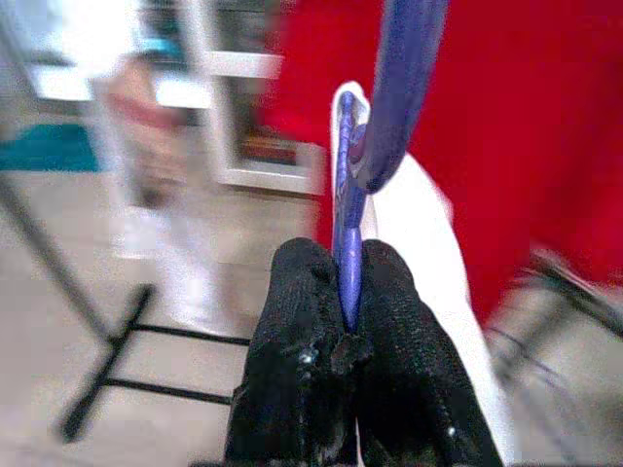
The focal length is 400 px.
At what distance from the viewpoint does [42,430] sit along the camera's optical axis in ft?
2.660

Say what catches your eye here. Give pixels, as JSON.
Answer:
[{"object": "purple hanger", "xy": [376, 126]}]

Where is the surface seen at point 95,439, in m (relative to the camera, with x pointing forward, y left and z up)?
(0.795, 0.438, -0.425)

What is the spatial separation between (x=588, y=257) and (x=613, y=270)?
0.021 m

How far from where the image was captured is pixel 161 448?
779 mm

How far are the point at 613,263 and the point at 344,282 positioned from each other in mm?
349

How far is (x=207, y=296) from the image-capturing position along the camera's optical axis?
1.959 ft

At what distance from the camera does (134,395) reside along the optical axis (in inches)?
33.05

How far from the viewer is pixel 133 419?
81.3cm

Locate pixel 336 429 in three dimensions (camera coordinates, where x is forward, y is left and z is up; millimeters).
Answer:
(58, -4, -29)

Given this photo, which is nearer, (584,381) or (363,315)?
(363,315)

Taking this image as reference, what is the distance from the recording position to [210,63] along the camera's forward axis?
97.4cm

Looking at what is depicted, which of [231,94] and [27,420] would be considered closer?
[27,420]

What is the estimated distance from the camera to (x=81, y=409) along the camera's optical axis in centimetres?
82.0

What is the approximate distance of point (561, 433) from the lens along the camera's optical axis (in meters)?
0.778

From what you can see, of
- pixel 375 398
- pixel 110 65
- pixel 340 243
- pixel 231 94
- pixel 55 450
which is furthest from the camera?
pixel 231 94

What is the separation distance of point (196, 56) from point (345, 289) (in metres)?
1.023

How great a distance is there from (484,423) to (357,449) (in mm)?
20
